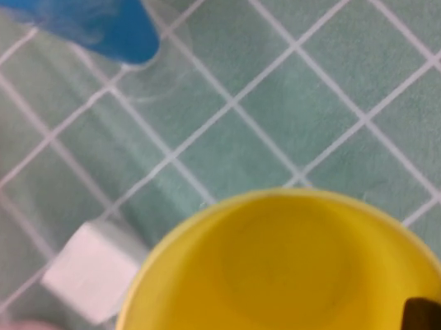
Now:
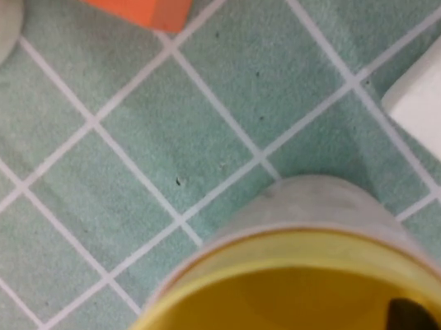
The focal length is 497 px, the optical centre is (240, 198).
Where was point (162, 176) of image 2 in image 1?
out of view
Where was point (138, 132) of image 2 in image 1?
out of view
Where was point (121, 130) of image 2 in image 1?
out of view
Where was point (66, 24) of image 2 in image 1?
out of view
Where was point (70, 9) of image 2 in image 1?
out of view
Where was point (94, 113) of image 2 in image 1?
out of view
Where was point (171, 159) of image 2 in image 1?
out of view
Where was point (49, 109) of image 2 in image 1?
out of view
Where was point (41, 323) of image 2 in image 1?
out of view
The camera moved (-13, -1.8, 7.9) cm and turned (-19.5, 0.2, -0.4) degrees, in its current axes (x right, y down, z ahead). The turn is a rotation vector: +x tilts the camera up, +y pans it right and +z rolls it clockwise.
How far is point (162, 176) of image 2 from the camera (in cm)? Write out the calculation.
Match in image 1: out of view, so can't triangulate
Depth ≈ 20.9 cm
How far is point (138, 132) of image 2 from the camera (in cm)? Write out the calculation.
Match in image 1: out of view, so can't triangulate
Depth ≈ 20.5 cm
